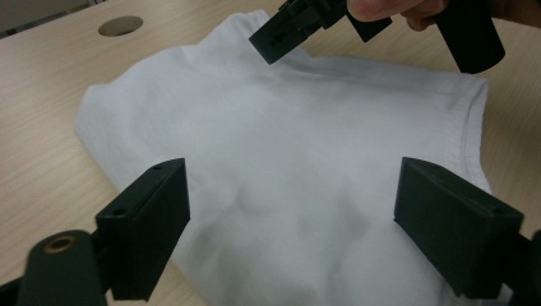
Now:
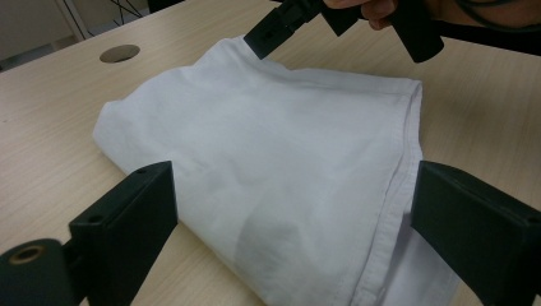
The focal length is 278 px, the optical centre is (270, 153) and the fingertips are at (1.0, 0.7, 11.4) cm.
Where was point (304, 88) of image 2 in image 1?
[328, 82]
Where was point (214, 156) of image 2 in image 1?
[213, 167]
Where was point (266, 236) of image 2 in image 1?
[271, 298]
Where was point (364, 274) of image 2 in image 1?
out of view
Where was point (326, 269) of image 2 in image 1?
out of view
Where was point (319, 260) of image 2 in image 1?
out of view
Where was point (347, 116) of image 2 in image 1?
[382, 124]
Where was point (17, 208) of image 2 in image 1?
out of view
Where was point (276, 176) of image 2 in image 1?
[287, 202]
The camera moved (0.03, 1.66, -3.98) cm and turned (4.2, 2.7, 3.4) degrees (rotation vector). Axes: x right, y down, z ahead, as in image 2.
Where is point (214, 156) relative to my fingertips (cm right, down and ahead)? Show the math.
Same point in image 1: (213, 167)
Lens distortion: small
Corrected for the turn = (213, 167) rotated by (-4.2, -2.7, -3.4) degrees = (200, 192)
Parallax in y = 192 - 156 = 36 px
Pixels from centre = 192 - 153 = 39 px
Depth = (focal length * move down - pixels from centre * move ahead) / parallax = (278 * 1.66 - 39 * (-3.98)) / 36 = (461.48 - (-155.22)) / 36 = 616.7 / 36 = 17.1 cm
Right of the camera = (x - centre x) * depth / focal length = (214 - 270) * 17.1 / 278 = -3.4 cm
Down from the camera = (y - centre y) * depth / focal length = (156 - 153) * 17.1 / 278 = 0.2 cm
From the fingertips = (right, down, depth) - fingertips = (-3.4, 0.2, 17.1) - (1.0, 0.7, 11.4) = (-4.4, -0.5, 5.7) cm
Is that point where the fingertips would close? no
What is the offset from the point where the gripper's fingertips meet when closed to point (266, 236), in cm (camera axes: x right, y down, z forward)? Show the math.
Same point in image 1: (271, 298)
Lens distortion: small
Corrected for the turn = (271, 298) rotated by (-4.2, -2.7, -3.4) degrees = (267, 325)
Parallax in y = 325 - 236 = 89 px
Pixels from centre = 325 - 153 = 172 px
Depth = (focal length * move down - pixels from centre * move ahead) / parallax = (278 * 1.66 - 172 * (-3.98)) / 89 = (461.48 - (-684.56)) / 89 = 1146.04 / 89 = 12.9 cm
Right of the camera = (x - centre x) * depth / focal length = (266 - 270) * 12.9 / 278 = -0.2 cm
Down from the camera = (y - centre y) * depth / focal length = (236 - 153) * 12.9 / 278 = 3.9 cm
From the fingertips = (right, down, depth) - fingertips = (-0.2, 3.9, 12.9) - (1.0, 0.7, 11.4) = (-1.2, 3.2, 1.5) cm
Is that point where the fingertips would close? no
